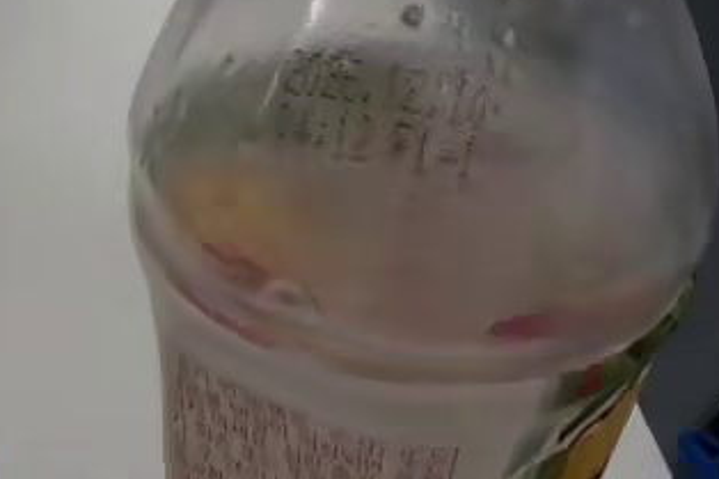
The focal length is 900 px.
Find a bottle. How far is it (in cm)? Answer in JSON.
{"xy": [417, 393], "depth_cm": 8.6}
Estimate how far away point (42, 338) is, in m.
0.268
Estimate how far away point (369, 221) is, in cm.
7.9
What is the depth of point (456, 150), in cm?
7.7
